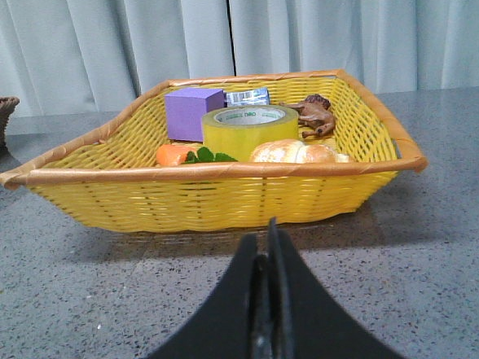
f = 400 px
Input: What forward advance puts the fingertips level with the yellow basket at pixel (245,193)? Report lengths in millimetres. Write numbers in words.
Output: one hundred fifty-four millimetres
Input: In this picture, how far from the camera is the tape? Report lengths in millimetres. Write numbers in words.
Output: four hundred six millimetres
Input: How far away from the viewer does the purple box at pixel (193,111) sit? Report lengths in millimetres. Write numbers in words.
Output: five hundred thirteen millimetres
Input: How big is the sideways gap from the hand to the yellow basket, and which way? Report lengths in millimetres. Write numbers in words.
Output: left: thirteen millimetres
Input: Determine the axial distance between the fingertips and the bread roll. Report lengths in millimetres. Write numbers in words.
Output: two hundred five millimetres
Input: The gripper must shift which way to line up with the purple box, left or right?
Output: left
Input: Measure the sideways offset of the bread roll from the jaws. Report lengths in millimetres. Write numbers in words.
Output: right: twenty-four millimetres
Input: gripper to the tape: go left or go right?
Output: left
